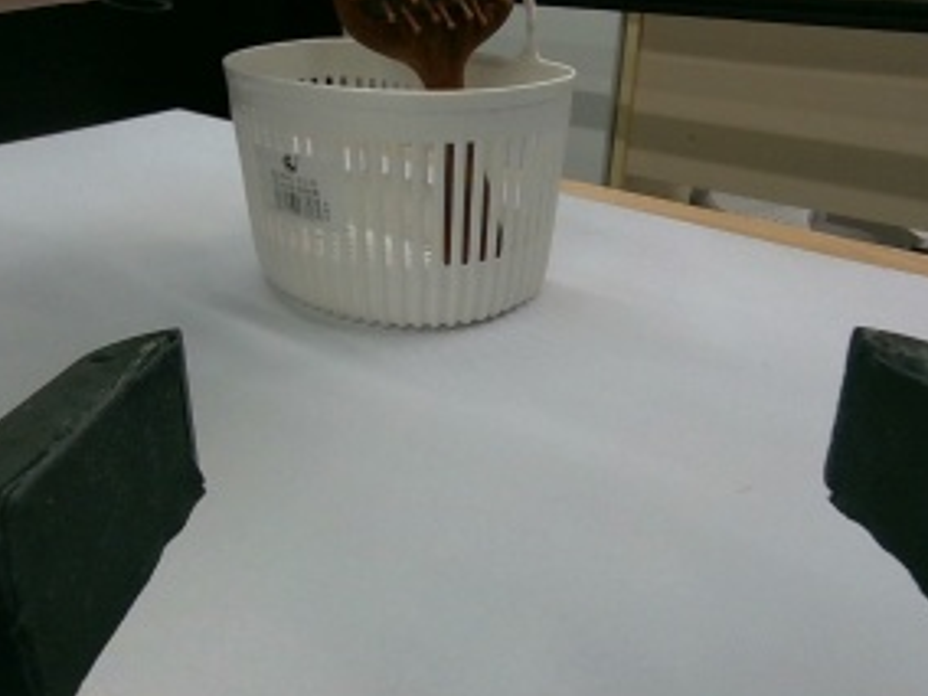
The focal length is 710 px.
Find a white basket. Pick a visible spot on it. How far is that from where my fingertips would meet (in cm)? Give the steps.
Where the fingertips would meet: at (505, 354), depth ≈ 11.2 cm
White basket: at (400, 174), depth ≈ 27.3 cm
Forward = object depth − fingertip depth = 27.3 − 11.2 = 16.1 cm
Right of the fingertips ≈ -2.8 cm
Down from the fingertips ≈ -6.0 cm
Distance = √(forward² + right² + down²) = √(16.1² + (-2.8)² + (-6.0)²) = 17.4 cm
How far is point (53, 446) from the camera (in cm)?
6.4
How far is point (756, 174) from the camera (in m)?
1.395
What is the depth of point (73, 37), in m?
1.039
